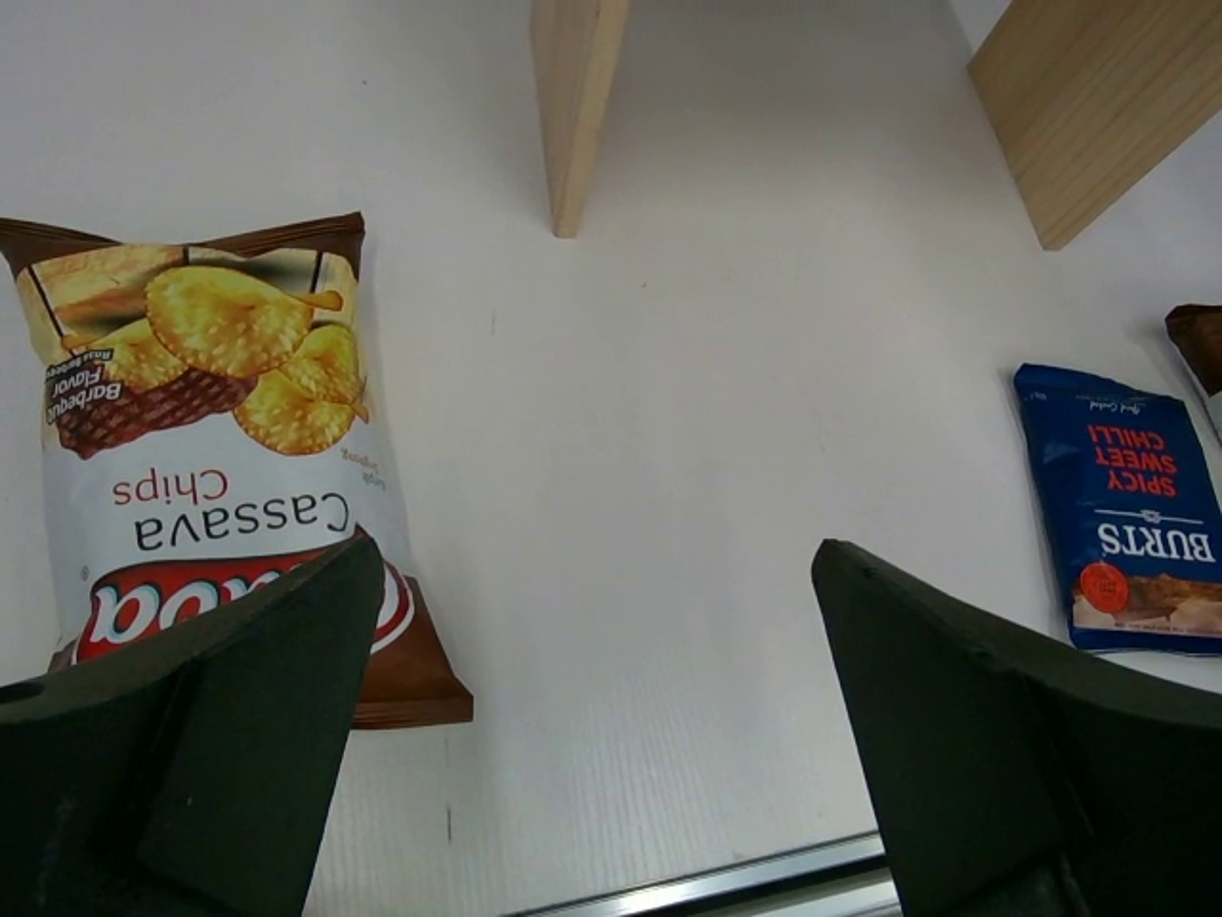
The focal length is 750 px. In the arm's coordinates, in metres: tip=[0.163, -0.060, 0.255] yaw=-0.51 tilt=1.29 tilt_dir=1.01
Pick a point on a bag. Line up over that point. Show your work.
Bag: pixel (214, 453)
Spot straight below the gripper: (518, 700)
Gap right in the picture: about -0.140 m
Gap up in the picture: about 0.087 m
Picture right, in the arm's axes = (cos(yaw), sin(yaw)) = (cos(-0.51), sin(-0.51)) = (0.873, -0.488)
Picture up, in the arm's axes = (-sin(yaw), cos(yaw)) = (0.488, 0.873)
Move = gap right * picture right + gap up * picture up = -0.140 * (0.873, -0.488) + 0.087 * (0.488, 0.873) = (-0.080, 0.144) m
New position = tip + move = (0.163, -0.060) + (-0.080, 0.144) = (0.083, 0.084) m
Distance to move = sqrt((-0.080)^2 + 0.144^2) = 0.165 m
Lined up already (within 0.02 m)? 0.165 >= 0.02, so no
